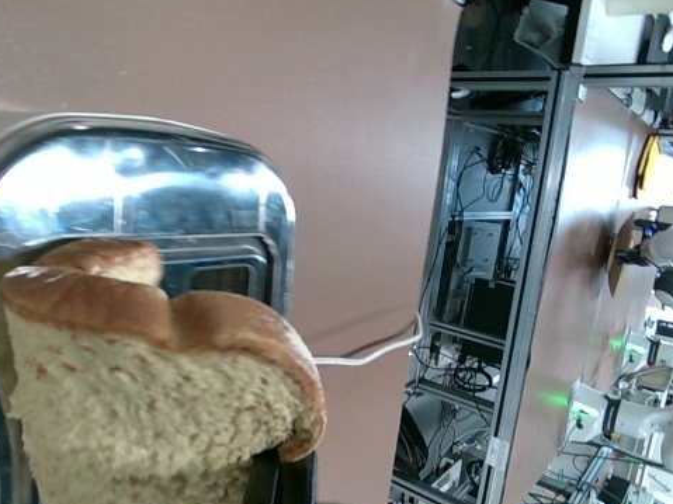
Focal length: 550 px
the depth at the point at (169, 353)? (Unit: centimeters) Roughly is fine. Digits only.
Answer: 15
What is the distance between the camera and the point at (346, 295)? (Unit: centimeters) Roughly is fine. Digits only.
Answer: 63
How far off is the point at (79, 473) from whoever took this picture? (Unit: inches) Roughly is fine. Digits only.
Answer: 6
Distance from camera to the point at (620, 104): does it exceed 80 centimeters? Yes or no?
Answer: yes
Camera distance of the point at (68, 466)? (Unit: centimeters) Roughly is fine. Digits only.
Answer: 16
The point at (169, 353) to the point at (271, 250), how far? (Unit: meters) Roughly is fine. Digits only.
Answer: 0.11
